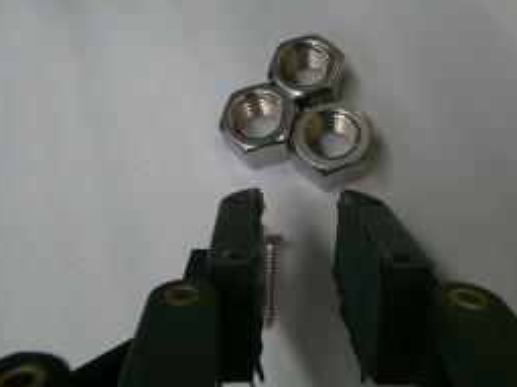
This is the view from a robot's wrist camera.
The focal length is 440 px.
the nut at (331,116) - width: 2.0 cm
the nut at (331,116) depth (from camera): 11.9 cm
